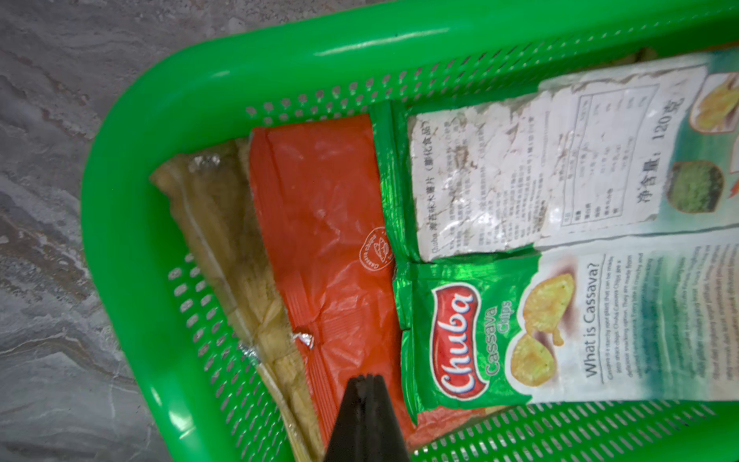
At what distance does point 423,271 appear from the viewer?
0.152 meters

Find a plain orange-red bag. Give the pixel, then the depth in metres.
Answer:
(329,222), 0.137 metres

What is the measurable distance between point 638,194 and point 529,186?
2.49 inches

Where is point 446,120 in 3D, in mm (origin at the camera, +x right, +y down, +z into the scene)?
(37, -50, 131)

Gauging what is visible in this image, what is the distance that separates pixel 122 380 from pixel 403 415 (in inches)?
8.31

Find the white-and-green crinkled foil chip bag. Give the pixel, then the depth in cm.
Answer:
[567,312], 16.5 cm

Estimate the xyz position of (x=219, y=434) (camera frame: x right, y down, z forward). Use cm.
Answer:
(-6.9, 8.8, 12.0)

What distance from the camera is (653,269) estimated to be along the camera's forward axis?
160 mm

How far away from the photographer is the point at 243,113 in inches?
4.38

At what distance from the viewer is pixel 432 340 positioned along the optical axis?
16.0cm

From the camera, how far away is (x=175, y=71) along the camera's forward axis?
0.090 metres

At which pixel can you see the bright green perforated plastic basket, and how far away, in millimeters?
[128,198], 95 millimeters

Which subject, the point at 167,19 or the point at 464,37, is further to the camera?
the point at 167,19

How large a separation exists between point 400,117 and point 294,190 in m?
0.063

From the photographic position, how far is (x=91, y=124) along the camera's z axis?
0.166m

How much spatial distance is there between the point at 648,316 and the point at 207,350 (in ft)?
0.826

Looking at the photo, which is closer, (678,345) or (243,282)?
(243,282)

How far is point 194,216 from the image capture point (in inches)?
4.31

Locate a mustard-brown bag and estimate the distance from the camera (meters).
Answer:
(214,222), 0.118 meters

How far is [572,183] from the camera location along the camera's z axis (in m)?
0.147

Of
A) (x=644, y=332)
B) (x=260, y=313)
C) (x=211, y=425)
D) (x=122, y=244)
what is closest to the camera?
(x=122, y=244)
